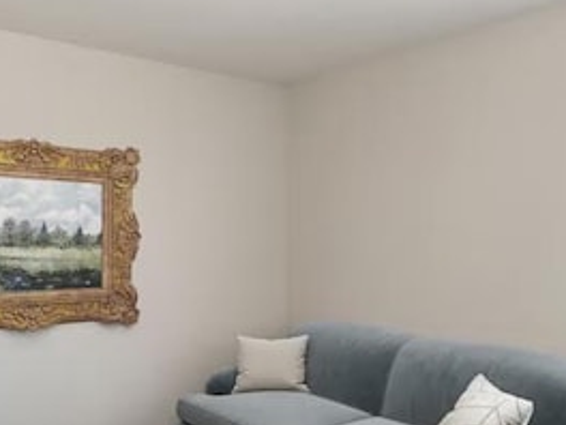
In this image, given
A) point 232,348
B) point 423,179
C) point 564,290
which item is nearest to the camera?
point 564,290

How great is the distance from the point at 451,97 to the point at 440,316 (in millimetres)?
1219

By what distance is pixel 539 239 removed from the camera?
10.2 feet

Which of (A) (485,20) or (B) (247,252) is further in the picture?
(B) (247,252)

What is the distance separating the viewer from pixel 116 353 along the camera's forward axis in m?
3.93

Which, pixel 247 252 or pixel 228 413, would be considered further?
pixel 247 252

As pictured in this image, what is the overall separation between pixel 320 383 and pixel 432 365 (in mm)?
812

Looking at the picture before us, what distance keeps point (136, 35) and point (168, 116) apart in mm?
690

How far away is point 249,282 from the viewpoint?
15.0 feet

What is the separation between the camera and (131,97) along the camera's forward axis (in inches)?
158

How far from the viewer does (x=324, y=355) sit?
3.89 metres

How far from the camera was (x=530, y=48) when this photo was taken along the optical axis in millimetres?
3142

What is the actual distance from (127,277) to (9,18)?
5.23 ft

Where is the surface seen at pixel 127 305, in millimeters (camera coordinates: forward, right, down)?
(3934, -937, 560)

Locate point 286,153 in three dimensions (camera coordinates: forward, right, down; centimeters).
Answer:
(479, 3, -45)

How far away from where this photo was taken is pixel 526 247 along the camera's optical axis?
3.16 meters

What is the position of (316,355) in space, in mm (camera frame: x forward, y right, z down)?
(3942, 206, 865)

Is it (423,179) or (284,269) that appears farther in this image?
(284,269)

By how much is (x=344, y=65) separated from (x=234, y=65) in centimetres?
72

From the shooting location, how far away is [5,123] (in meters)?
3.54

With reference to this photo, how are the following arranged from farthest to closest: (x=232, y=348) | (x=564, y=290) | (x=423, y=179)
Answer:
(x=232, y=348), (x=423, y=179), (x=564, y=290)

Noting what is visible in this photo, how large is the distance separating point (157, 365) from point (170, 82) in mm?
1811

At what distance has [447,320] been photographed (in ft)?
11.6
